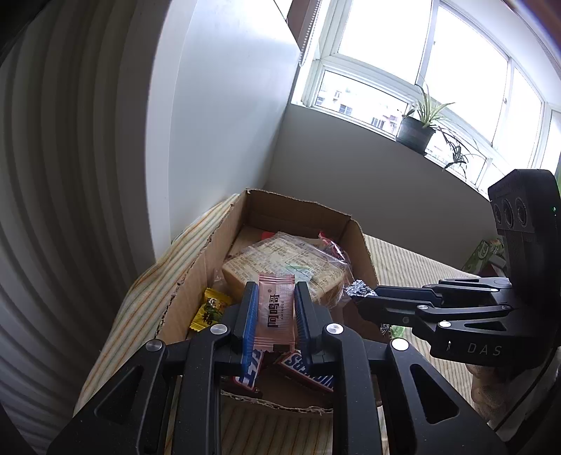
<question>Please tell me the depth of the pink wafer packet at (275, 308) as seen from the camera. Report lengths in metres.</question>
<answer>0.112 m.</answer>
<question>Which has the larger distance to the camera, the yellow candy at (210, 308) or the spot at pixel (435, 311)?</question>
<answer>The yellow candy at (210, 308).</answer>
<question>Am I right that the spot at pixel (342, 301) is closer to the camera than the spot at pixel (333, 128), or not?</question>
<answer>Yes.</answer>
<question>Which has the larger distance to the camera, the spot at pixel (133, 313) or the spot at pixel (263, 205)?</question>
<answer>The spot at pixel (263, 205).</answer>
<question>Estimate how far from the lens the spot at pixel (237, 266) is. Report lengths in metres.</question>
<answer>0.202 m.</answer>
